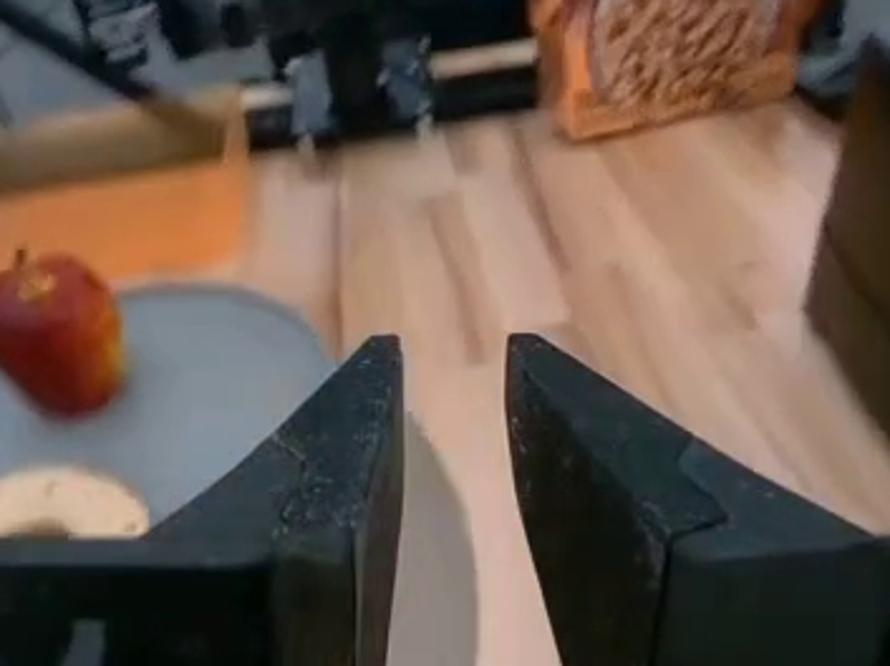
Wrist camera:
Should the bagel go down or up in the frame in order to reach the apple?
Up
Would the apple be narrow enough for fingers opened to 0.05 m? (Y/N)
N
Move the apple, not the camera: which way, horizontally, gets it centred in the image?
Right
